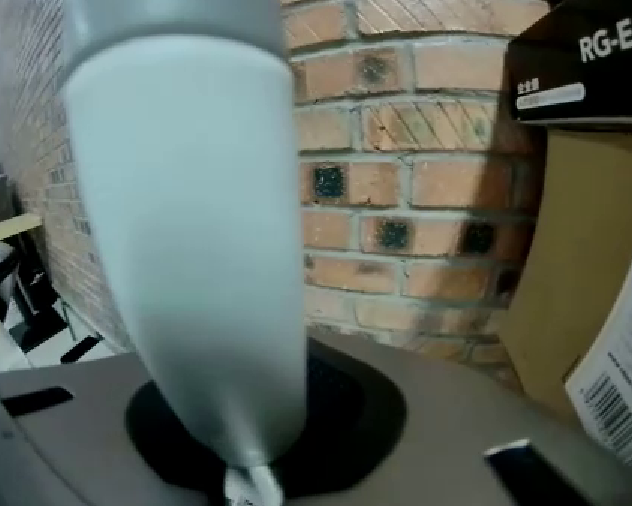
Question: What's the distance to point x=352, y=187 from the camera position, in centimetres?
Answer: 24.6cm.

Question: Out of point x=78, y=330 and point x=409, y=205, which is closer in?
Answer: Point x=409, y=205.

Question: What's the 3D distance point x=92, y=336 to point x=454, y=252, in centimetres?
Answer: 165.7cm.

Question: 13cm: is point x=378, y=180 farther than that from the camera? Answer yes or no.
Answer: Yes.

